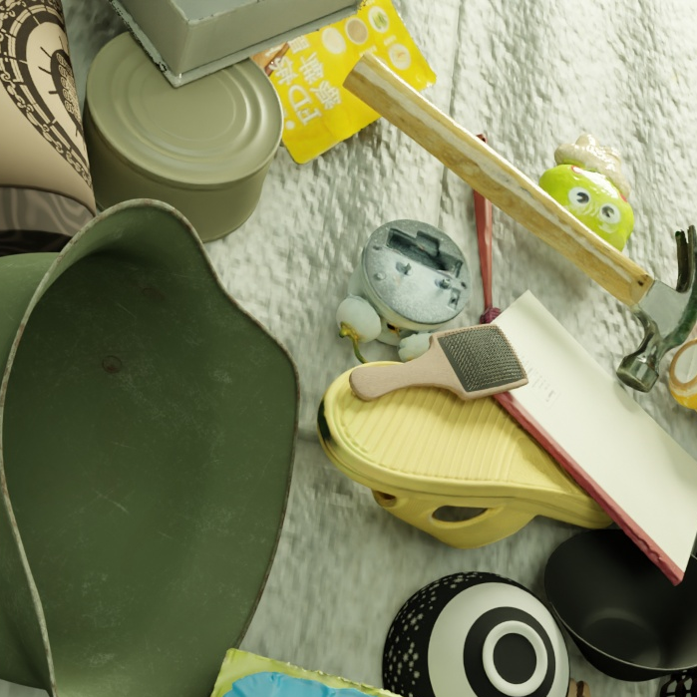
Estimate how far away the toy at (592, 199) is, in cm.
77.4
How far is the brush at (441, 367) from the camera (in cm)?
56.6
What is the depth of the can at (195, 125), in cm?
61.5
